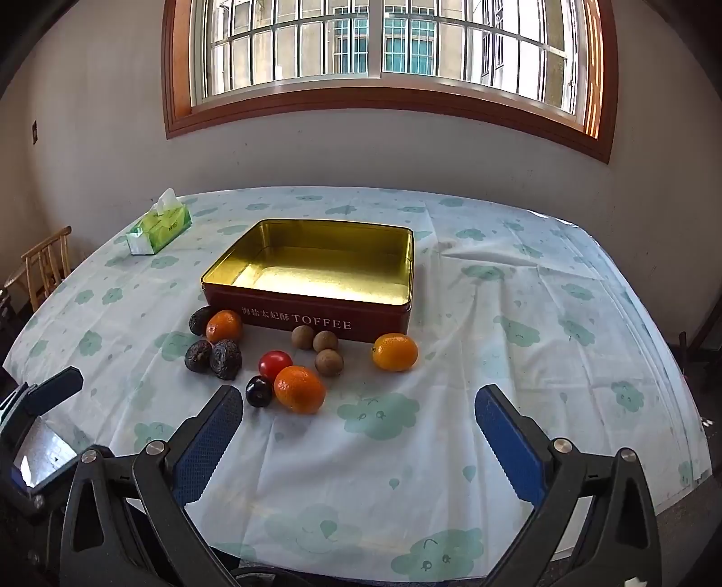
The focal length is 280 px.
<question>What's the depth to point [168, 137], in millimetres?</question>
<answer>Roughly 716 mm.</answer>
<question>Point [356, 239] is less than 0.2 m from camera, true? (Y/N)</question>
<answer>N.</answer>
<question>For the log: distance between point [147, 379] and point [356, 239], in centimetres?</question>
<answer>Roughly 33.7 cm.</answer>
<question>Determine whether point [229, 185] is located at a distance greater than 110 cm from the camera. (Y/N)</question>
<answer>N.</answer>
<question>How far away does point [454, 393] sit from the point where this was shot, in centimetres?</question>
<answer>Roughly 23.0 cm.</answer>
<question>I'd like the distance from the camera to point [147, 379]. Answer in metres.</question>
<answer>Roughly 0.229 m.</answer>
